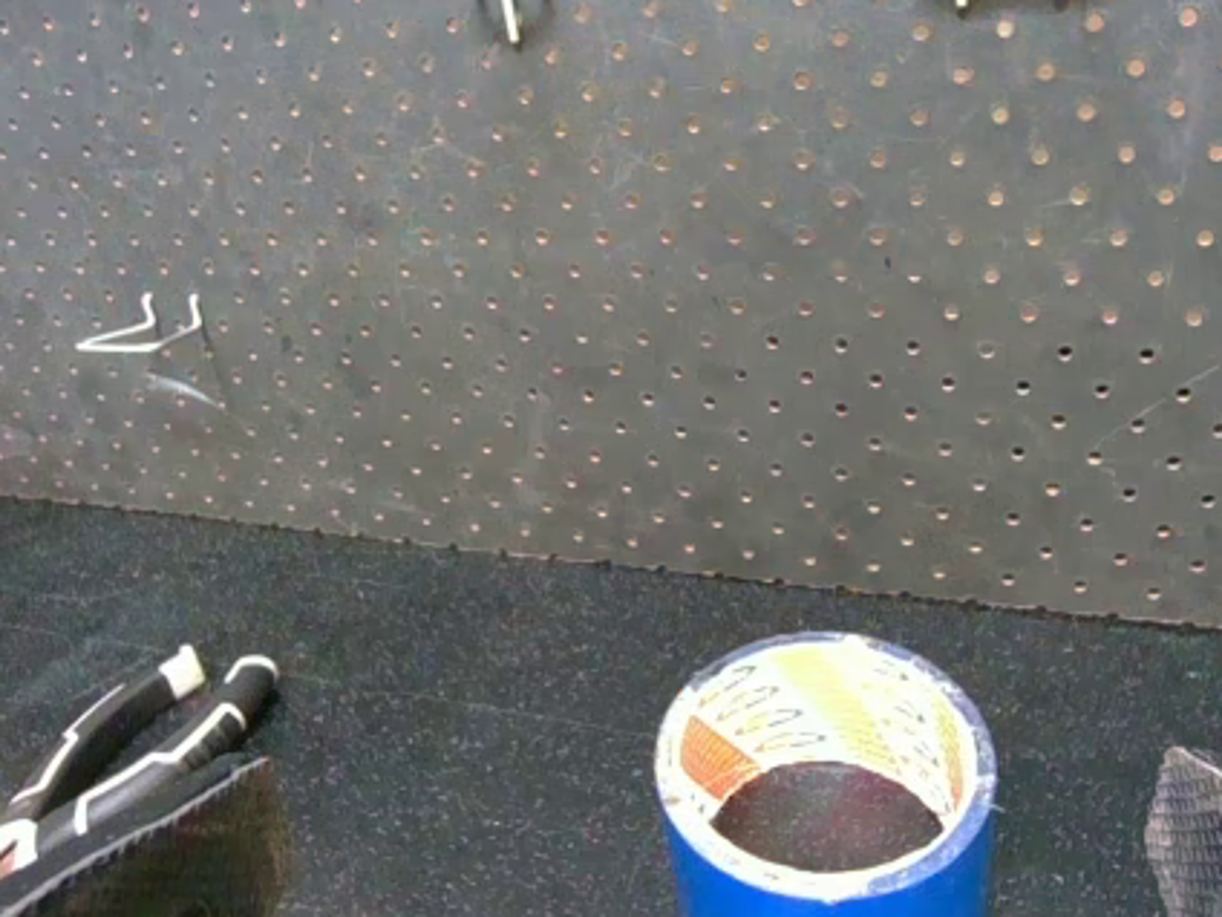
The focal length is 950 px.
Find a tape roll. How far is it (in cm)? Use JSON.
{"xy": [817, 696], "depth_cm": 29.2}
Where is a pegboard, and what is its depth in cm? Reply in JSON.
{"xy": [1099, 301], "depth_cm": 31.4}
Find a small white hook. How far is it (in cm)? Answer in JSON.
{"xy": [99, 341], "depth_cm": 45.7}
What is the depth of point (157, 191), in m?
0.412
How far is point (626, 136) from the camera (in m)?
0.340
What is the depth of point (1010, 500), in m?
0.353
